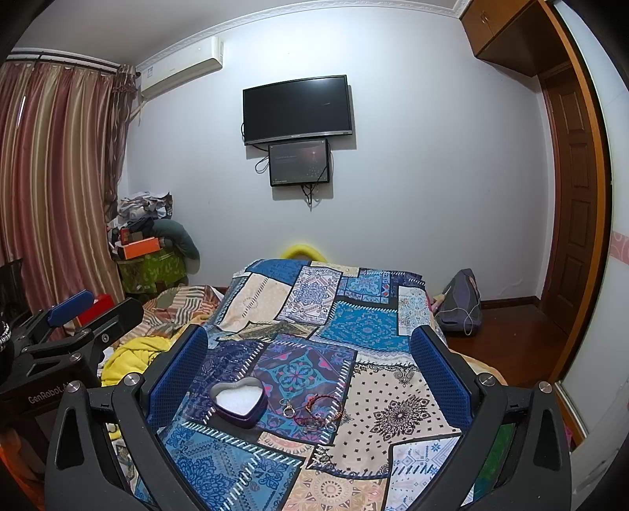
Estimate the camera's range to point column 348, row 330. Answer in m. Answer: Close to 0.687 meters.
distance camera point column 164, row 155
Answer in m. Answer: Close to 1.672 meters.
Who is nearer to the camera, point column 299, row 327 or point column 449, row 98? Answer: Going with point column 299, row 327.
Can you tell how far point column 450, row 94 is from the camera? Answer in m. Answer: About 1.166 meters.
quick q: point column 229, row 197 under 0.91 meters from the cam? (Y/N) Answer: N.
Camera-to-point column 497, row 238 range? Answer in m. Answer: It's 1.385 meters away.
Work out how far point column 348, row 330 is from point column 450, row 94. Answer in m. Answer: They're about 1.687 meters apart.
